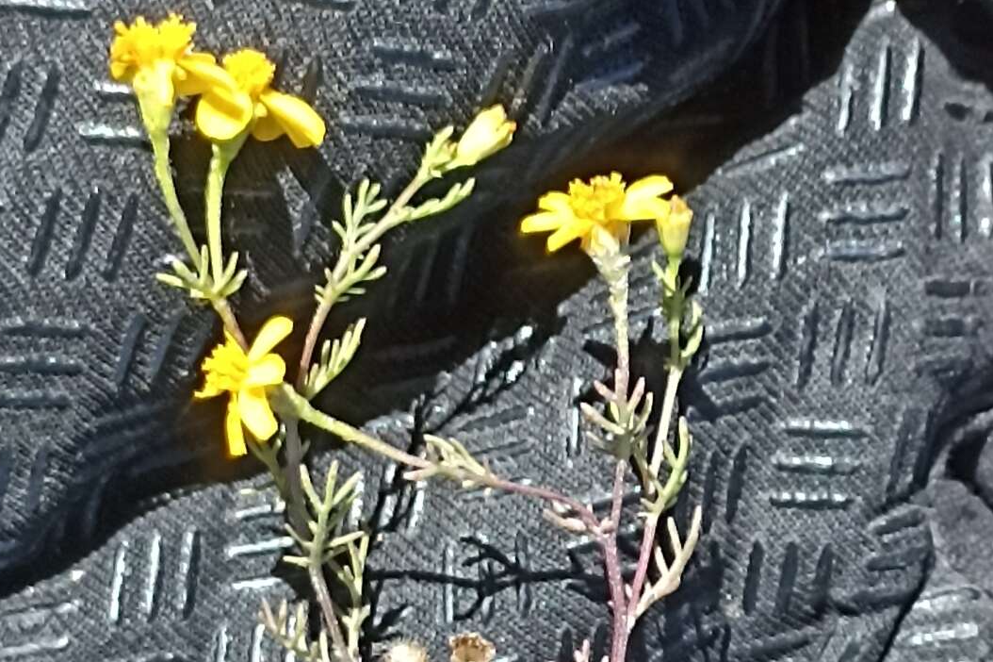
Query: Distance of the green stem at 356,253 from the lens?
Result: Approximately 21.3 cm.
